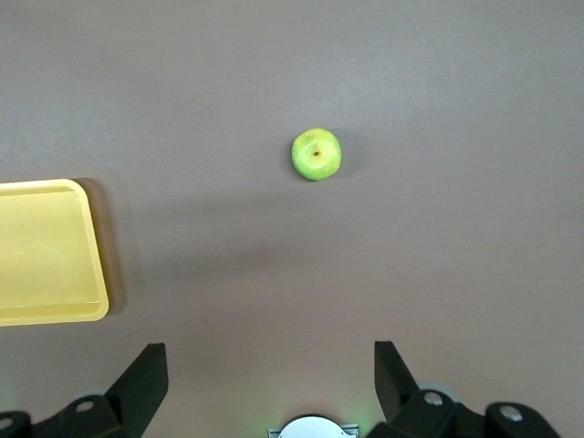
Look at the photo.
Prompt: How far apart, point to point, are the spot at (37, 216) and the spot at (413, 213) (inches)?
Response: 26.4 in

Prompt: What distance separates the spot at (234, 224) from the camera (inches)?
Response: 24.6 in

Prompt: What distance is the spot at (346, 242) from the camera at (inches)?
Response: 24.6 in

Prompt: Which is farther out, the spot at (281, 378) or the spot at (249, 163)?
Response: the spot at (281, 378)

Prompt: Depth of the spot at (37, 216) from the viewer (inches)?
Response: 24.9 in

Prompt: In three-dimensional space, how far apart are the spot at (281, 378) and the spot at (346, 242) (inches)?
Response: 11.9 in

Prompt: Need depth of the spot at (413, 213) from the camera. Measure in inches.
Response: 24.0 in

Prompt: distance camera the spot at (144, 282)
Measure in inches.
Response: 25.9 in

